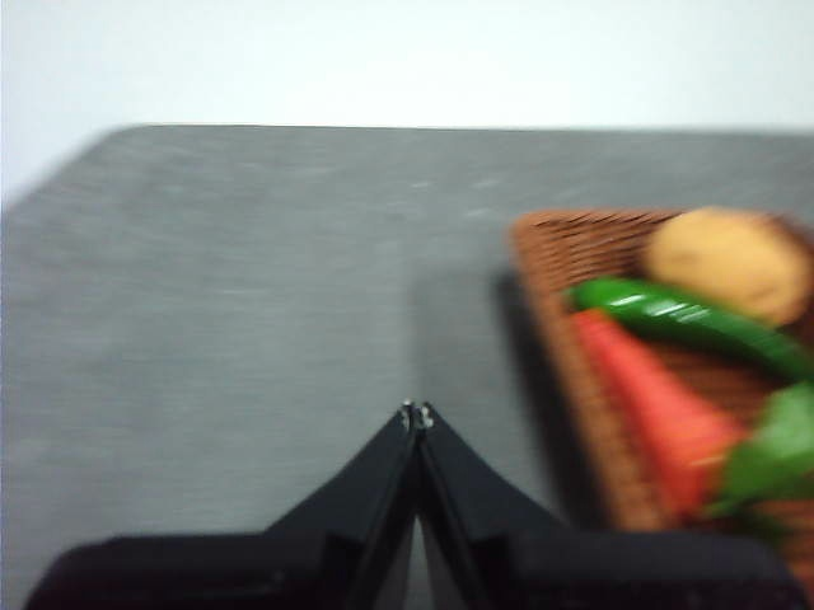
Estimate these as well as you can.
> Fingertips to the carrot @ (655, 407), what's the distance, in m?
About 0.162 m.
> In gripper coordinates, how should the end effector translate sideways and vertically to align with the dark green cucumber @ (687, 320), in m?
Right by 0.151 m; down by 0.050 m.
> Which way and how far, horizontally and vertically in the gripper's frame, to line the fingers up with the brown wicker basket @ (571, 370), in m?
Right by 0.067 m; down by 0.042 m.
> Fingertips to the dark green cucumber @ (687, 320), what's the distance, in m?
About 0.245 m.
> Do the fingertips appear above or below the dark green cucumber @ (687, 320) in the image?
Below.
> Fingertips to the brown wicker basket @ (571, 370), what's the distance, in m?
About 0.135 m.
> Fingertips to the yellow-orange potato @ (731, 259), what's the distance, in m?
About 0.265 m.
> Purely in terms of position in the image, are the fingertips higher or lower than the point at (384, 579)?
Higher.
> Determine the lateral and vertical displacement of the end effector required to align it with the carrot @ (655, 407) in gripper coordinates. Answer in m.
Right by 0.105 m; down by 0.060 m.
